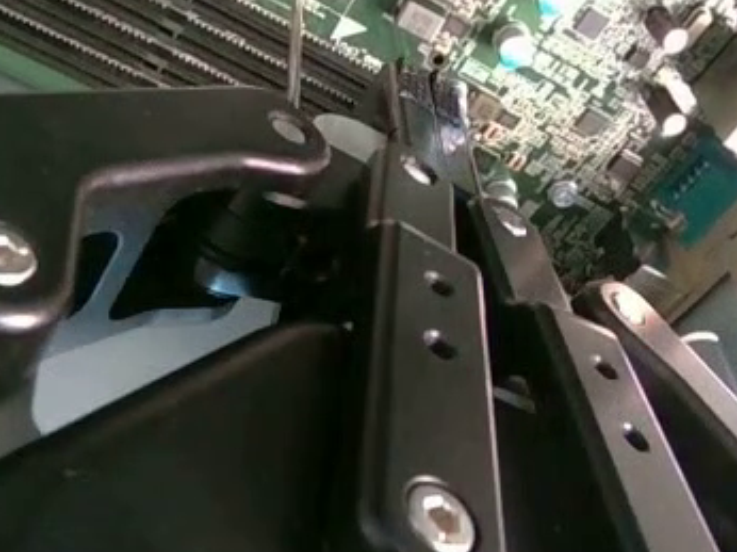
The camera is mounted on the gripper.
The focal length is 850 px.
**Question:** Depth of the spot at (179, 128) from the viewer?
1. 10.5 cm 2. 7.0 cm
**Answer:** 1

**Question:** What is the depth value of the spot at (446, 318)?
1. 9.6 cm 2. 19.1 cm
**Answer:** 1

**Question:** If I'm looking through this camera, how far away is the spot at (644, 120)?
1. 6.3 cm 2. 3.3 cm 3. 22.2 cm 4. 11.8 cm
**Answer:** 3

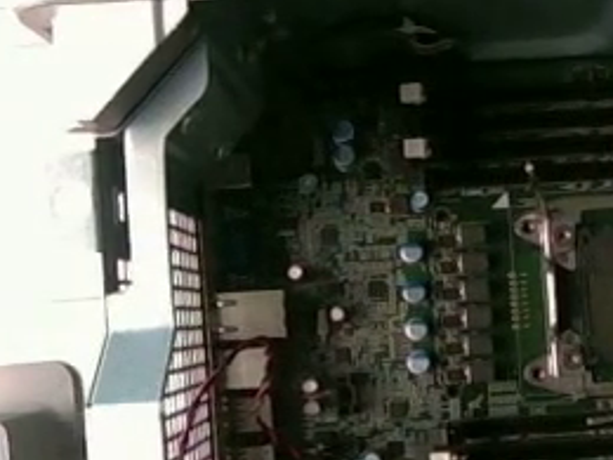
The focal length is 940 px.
**Question:** Depth of the spot at (114, 447) from the viewer?
1. 20.7 cm 2. 41.8 cm 3. 29.4 cm 4. 59.3 cm
**Answer:** 1

**Question:** What is the depth value of the spot at (161, 182)?
1. 80.2 cm 2. 42.7 cm 3. 22.8 cm
**Answer:** 3

**Question:** If I'm looking through this camera, how far away is the spot at (5, 104)?
1. 74.1 cm 2. 21.1 cm 3. 39.6 cm
**Answer:** 3

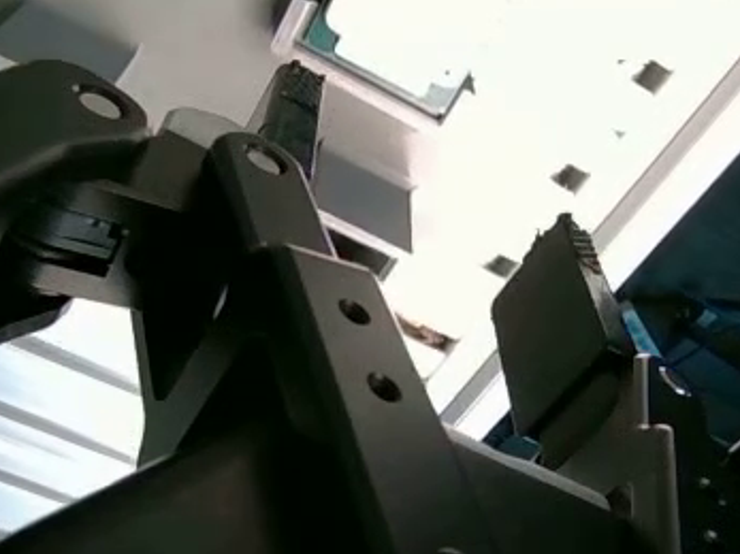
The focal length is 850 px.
**Question:** Depth of the spot at (124, 180) from the viewer?
1. 37.3 cm 2. 5.8 cm 3. 20.1 cm 4. 10.8 cm
**Answer:** 4

**Question:** What is the depth value of the spot at (107, 510)?
1. 6.7 cm 2. 12.5 cm
**Answer:** 1

**Question:** If I'm looking through this camera, how far away is the spot at (182, 516)?
1. 1.5 cm 2. 3.2 cm 3. 0.7 cm 4. 6.9 cm
**Answer:** 4

